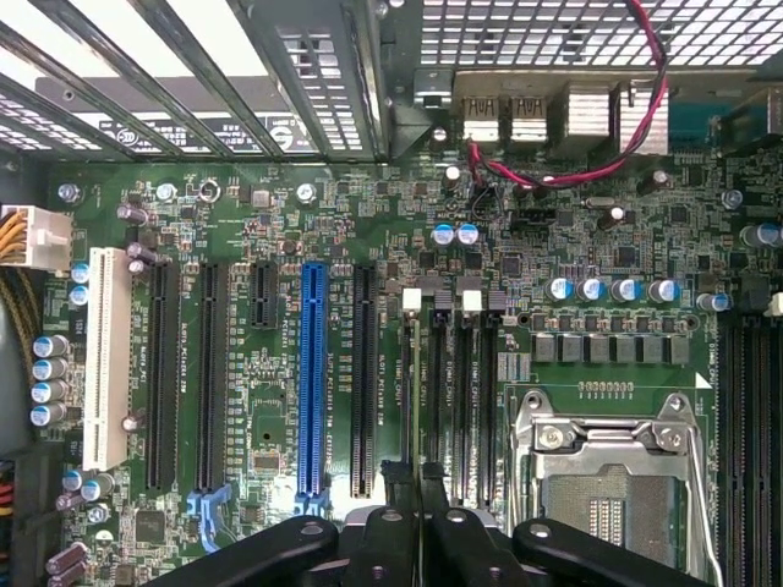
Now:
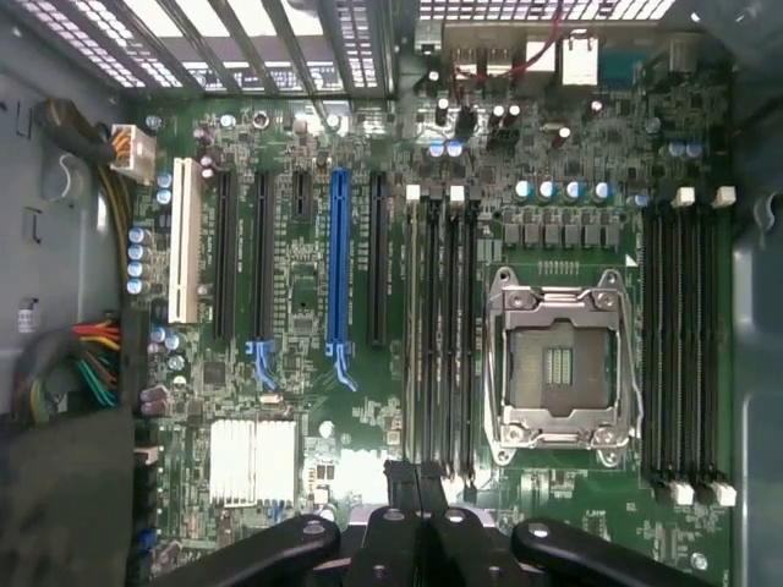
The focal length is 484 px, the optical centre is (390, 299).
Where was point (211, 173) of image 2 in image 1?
[141, 265]
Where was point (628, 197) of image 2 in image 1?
[699, 295]
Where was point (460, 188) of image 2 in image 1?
[476, 293]
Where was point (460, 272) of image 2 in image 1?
[475, 395]
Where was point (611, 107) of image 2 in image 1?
[675, 174]
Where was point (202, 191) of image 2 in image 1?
[132, 286]
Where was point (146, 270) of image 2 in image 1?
[58, 391]
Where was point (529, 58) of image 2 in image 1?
[572, 114]
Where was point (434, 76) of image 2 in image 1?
[441, 135]
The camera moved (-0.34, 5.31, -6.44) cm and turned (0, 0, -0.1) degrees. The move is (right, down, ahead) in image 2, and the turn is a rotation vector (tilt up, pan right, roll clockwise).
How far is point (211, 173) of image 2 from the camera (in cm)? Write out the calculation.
In image 1: (141, 265)
Lens distortion: small
Without the rotation = (141, 265) rotated by (0, 0, 0.1) degrees = (141, 265)
Disparity in y = 265 - 173 = 92 px
Pixels from centre = 265 - 299 = -34 px
Depth = (focal length × move down - pixels from centre × move ahead) / disparity = (484 × 5.31 - (-34) × (-6.44)) / 92 = (2570.04 - 218.96) / 92 = 2351.08 / 92 = 25.6 cm
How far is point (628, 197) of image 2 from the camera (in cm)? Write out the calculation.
In image 1: (699, 295)
Lens distortion: small
Without the rotation = (699, 295) rotated by (0, 0, 0.1) degrees = (699, 296)
Disparity in y = 296 - 197 = 99 px
Pixels from centre = 296 - 299 = -3 px
Depth = (focal length × move down - pixels from centre × move ahead) / disparity = (484 × 5.31 - (-3) × (-6.44)) / 99 = (2570.04 - 19.32) / 99 = 2550.72 / 99 = 25.8 cm
